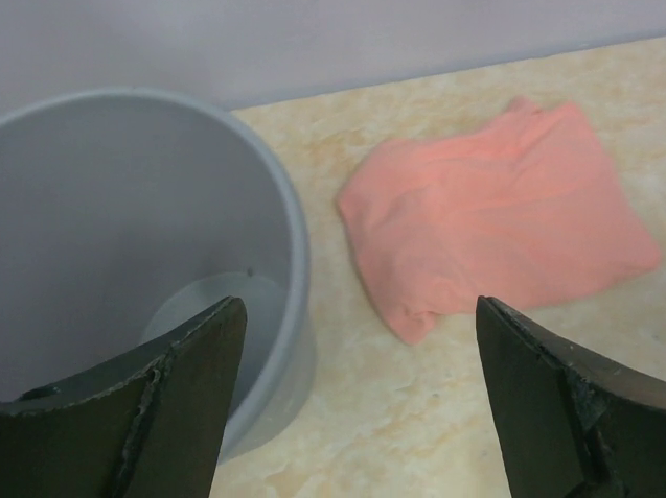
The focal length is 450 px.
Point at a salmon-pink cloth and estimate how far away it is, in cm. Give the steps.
Pixel: (489, 213)
Opposite edges: (355, 261), (616, 176)
Size in pixels = √((616 − 355)² + (261 − 176)²) = 274 px
Physical size ≈ 32.2 cm
Distance = focal length × physical size ÷ size in pixels = 450 × 32.2 ÷ 274 = 52.9 cm
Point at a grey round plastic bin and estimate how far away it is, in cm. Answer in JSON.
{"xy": [107, 213], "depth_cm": 34.7}
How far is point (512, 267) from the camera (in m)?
0.491
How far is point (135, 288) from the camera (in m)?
0.425
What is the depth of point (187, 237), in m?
0.409
